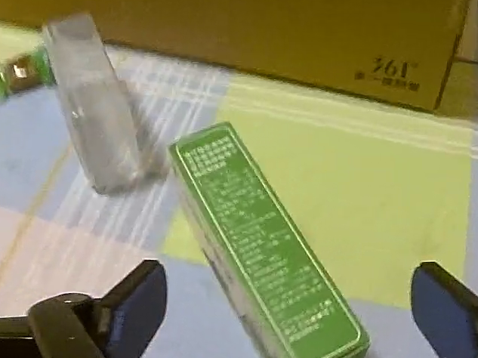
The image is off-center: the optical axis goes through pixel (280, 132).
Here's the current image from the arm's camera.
1. Report x, y, z in mm for the small green-wrapped candy, relative to the camera, with axes x right, y down, z forward.
[-169, -40, 330]
2. Along the camera axes (x right, y down, z forward), how far is the blue label from the camera in each direction? Give signed values in mm.
[-89, -15, 260]
